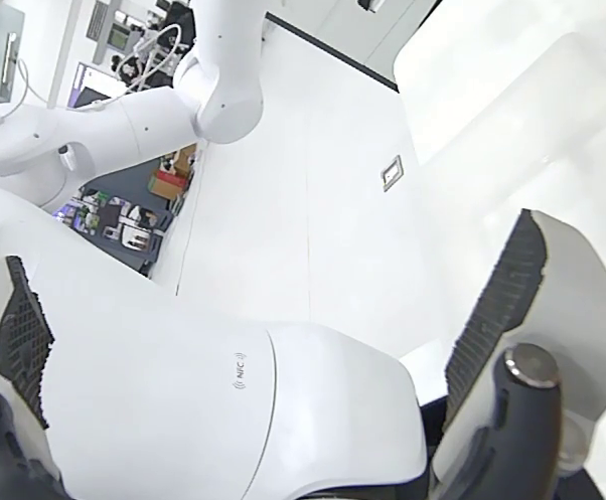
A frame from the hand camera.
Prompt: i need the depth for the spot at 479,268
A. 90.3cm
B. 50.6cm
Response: B.

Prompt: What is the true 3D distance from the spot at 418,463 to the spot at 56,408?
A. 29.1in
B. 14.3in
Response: B.

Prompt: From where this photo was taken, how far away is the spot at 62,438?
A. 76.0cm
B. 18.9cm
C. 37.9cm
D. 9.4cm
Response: C.

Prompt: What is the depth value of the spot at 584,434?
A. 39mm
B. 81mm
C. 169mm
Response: B.

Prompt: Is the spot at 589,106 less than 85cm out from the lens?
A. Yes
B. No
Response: A.

